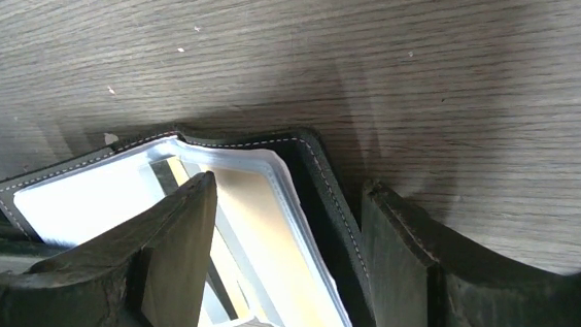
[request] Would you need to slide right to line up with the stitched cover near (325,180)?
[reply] yep
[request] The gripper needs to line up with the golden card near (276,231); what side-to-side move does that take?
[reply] left: 3 mm
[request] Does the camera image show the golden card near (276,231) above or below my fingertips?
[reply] below
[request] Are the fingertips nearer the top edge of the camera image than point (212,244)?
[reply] yep
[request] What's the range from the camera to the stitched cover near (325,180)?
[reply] about 144 mm
